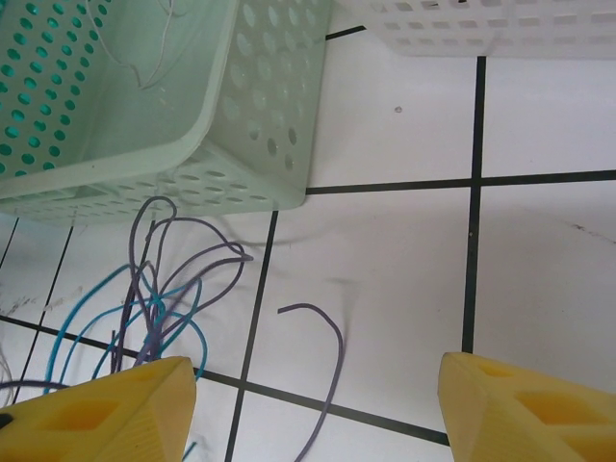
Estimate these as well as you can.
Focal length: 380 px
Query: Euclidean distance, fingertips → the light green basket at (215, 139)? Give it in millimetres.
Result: Around 85 mm
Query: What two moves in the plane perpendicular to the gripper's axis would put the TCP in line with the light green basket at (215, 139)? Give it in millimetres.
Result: Left by 34 mm and up by 43 mm
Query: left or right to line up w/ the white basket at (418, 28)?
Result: Right
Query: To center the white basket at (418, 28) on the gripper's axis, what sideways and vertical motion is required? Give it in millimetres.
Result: Right by 43 mm and up by 79 mm
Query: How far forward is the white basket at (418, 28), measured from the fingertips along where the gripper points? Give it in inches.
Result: Around 4.4 in
